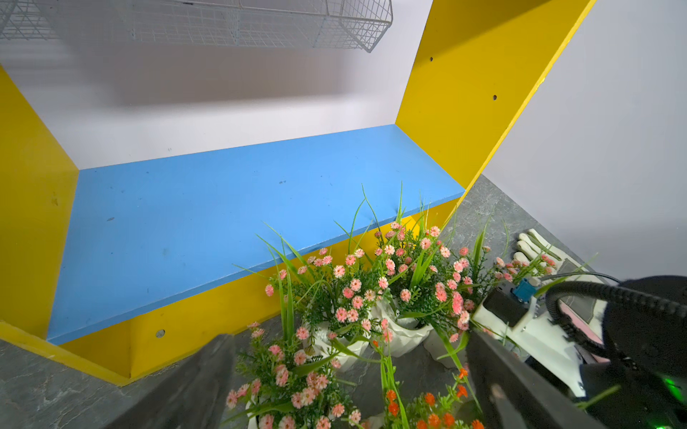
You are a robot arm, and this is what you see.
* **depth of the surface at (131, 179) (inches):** 11.6
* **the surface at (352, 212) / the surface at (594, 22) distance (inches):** 23.4
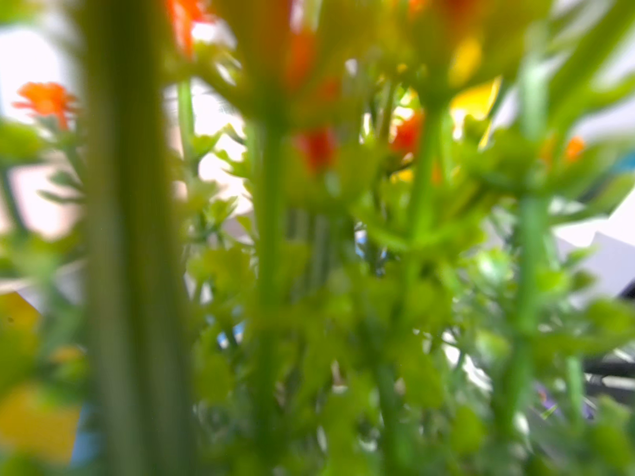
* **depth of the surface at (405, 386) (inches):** 2.9
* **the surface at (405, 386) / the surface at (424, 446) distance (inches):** 0.5
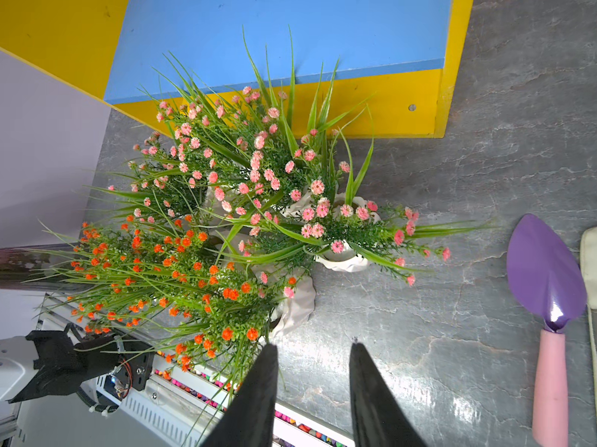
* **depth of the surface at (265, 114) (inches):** 10.2
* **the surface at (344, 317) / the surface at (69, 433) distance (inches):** 25.2
